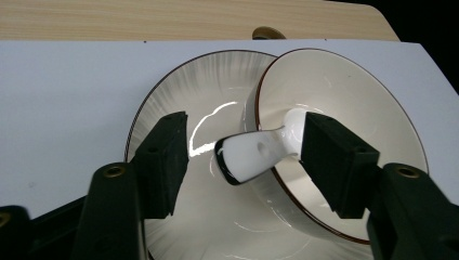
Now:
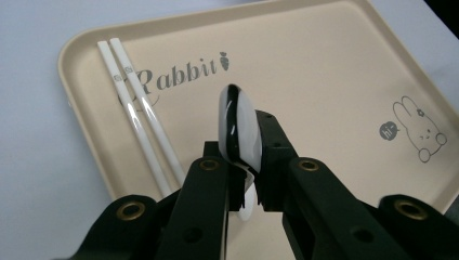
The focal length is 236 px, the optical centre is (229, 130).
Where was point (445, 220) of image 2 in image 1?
on the gripper
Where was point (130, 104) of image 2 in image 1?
out of view
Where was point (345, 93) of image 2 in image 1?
out of view
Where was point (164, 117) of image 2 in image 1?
out of view
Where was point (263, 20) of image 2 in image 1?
out of view
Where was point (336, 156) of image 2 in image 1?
out of view
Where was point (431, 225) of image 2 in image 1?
on the gripper
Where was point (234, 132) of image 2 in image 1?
moved
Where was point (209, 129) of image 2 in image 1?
out of view
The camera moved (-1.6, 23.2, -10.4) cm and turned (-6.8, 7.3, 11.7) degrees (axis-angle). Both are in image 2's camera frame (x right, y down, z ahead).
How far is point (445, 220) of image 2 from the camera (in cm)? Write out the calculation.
Match in image 1: it moves with the camera, so can't triangulate
Depth by eye ≈ 5.7 cm
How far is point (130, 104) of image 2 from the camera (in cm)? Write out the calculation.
Match in image 1: out of view, so can't triangulate
Depth by eye ≈ 16.5 cm
